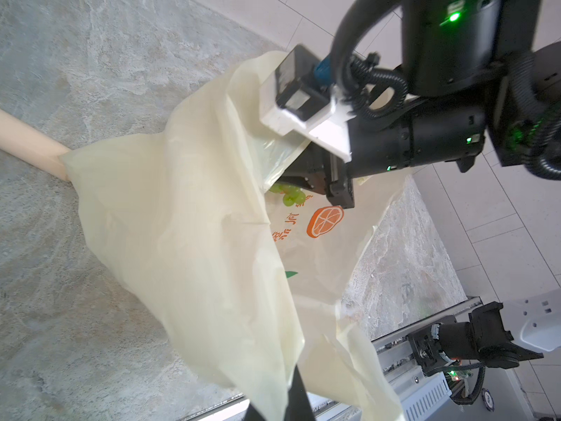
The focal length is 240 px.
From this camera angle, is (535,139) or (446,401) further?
(446,401)

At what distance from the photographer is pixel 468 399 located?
1.535ft

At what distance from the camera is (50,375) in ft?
0.625

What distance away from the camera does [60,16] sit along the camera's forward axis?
0.317m

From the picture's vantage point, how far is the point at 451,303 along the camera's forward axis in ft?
2.011

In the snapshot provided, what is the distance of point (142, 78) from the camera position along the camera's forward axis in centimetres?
35.1

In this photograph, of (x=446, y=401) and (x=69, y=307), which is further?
(x=446, y=401)

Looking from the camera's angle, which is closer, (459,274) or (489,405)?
(489,405)

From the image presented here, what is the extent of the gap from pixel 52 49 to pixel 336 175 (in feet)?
1.249

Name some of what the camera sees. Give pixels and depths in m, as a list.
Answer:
- beige stick (4, 134): 0.227 m

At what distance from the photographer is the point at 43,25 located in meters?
0.300

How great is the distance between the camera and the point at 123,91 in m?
0.326

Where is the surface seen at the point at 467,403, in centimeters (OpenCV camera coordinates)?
(38.2, 36.8, 46.7)

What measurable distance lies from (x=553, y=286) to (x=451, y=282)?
206 millimetres

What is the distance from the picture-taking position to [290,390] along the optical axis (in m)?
0.062

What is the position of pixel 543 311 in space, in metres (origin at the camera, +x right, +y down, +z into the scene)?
(0.381, 0.136, 0.340)

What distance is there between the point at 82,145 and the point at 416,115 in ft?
1.125

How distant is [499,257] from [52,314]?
938mm
